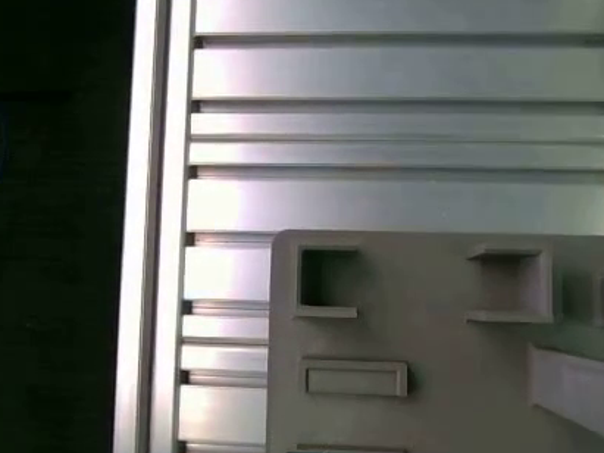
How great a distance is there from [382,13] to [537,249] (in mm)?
164

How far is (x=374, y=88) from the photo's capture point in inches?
13.47

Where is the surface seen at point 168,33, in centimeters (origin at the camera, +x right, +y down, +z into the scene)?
(-8.2, -11.8, 35.7)

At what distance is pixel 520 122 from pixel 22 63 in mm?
1206

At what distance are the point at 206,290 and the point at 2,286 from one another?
3.403ft

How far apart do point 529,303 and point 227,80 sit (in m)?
0.211

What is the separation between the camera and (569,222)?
1.070 feet

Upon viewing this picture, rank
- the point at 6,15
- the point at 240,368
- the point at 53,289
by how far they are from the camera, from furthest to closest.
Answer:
the point at 6,15
the point at 53,289
the point at 240,368

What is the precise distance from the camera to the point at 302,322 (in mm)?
323

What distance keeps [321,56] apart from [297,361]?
0.177 meters

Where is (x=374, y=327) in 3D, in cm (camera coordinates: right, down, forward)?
(4.0, 5.6, 32.0)

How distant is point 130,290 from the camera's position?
335mm

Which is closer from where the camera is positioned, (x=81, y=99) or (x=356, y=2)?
(x=356, y=2)

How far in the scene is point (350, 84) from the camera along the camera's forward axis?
34.4 cm

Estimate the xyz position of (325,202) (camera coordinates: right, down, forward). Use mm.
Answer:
(13, -14, 336)

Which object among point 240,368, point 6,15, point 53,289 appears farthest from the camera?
point 6,15

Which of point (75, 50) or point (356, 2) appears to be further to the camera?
point (75, 50)

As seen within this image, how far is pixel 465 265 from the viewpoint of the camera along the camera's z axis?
0.321 m

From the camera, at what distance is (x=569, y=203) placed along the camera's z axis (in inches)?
12.90

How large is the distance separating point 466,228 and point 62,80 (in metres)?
1.139

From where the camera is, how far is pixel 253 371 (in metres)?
0.328

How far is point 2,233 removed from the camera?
3.961ft

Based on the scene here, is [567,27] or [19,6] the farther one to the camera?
[19,6]
